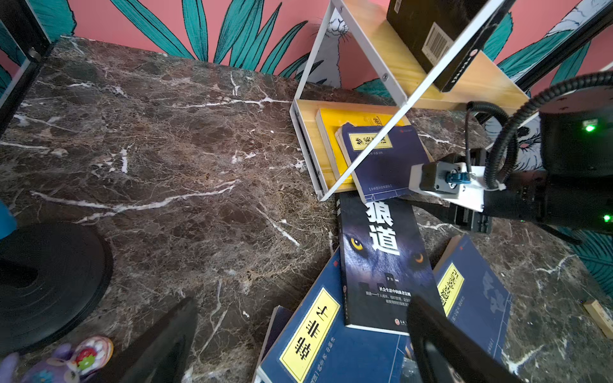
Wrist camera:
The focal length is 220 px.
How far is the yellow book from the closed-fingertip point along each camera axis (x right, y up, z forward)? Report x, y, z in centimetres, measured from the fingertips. (5.8, 16.6, 30.6)
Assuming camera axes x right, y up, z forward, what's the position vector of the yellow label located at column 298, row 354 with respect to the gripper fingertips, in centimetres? (0.0, -11.0, 12.5)
